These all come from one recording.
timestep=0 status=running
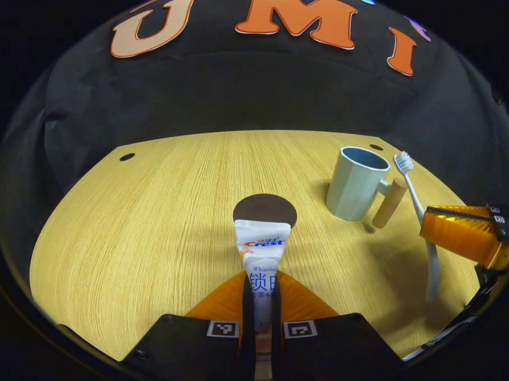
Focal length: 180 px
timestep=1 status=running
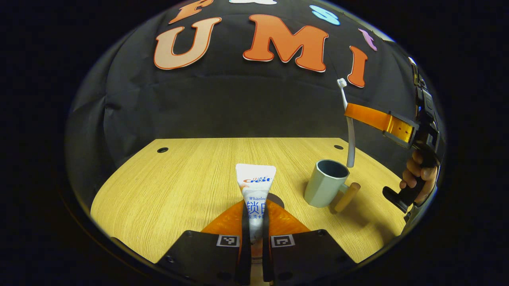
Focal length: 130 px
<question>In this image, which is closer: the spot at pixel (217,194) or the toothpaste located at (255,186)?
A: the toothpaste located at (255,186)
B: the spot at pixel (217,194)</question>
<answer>A</answer>
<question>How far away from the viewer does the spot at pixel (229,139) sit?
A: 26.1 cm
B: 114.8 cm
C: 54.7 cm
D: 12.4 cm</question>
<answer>C</answer>
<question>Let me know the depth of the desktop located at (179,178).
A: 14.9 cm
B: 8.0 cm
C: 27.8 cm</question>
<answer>C</answer>
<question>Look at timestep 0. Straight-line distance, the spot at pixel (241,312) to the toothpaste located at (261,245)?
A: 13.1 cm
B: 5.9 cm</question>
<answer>B</answer>
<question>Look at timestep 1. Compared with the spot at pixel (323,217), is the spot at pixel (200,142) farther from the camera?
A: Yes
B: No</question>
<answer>A</answer>
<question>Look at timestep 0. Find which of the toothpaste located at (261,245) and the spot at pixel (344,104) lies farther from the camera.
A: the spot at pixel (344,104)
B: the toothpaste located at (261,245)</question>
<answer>A</answer>
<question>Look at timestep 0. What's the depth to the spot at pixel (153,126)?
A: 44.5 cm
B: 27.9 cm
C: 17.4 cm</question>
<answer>A</answer>
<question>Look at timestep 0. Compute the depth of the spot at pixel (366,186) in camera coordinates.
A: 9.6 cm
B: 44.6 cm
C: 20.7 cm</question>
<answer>C</answer>
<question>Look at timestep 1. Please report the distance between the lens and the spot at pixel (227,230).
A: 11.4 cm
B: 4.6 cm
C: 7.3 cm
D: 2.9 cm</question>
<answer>C</answer>
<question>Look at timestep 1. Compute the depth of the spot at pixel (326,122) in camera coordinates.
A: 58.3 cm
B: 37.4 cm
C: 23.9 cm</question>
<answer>A</answer>
